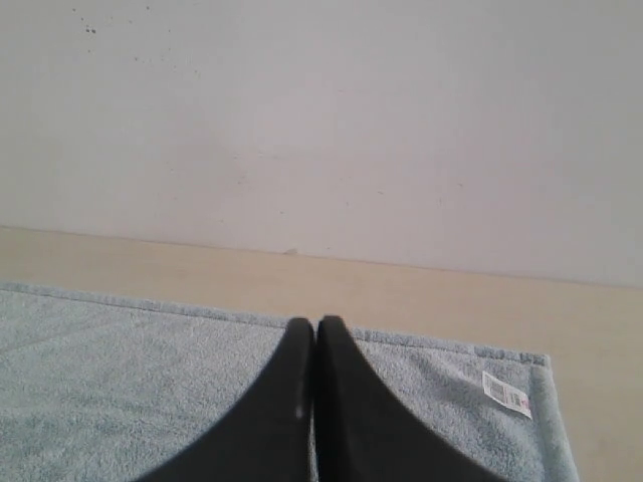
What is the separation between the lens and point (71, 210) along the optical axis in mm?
770

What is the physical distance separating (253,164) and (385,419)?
0.623 m

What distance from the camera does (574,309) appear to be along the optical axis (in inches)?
23.20

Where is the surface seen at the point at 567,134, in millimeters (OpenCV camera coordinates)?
(290, -103, 586)

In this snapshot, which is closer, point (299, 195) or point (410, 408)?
point (410, 408)

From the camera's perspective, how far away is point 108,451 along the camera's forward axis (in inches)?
15.10

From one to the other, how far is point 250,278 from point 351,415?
584 millimetres

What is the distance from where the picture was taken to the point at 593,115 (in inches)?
22.59

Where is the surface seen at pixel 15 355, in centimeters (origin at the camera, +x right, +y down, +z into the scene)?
(-29.9, 13.2, 49.2)

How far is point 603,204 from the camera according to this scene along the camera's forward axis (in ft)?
1.996

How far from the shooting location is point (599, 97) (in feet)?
1.857

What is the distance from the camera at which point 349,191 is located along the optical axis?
66.7 centimetres

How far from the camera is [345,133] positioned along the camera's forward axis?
0.638m

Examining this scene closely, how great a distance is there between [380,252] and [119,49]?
44.2cm

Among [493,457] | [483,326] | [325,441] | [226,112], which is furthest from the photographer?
[226,112]

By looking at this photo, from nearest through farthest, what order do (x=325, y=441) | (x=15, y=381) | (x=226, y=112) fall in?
(x=325, y=441) → (x=15, y=381) → (x=226, y=112)

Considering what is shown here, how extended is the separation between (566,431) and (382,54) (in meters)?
0.432

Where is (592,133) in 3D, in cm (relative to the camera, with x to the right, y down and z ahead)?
(31.6, -10.3, 58.1)

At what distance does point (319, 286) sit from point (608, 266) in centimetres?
36.8

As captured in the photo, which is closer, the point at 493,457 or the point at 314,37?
the point at 493,457

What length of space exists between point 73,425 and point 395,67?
493mm

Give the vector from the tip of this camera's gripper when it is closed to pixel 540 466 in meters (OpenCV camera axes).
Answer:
(0.164, 0.151, 0.253)

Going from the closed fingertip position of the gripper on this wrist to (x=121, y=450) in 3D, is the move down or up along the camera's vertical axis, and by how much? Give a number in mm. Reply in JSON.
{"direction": "down", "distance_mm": 144}

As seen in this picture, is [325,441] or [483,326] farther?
[483,326]

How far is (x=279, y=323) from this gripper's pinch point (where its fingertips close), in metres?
0.440

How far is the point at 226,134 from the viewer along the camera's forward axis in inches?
26.40

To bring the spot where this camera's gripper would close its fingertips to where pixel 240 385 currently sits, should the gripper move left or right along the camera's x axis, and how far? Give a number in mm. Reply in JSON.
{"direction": "left", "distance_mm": 72}
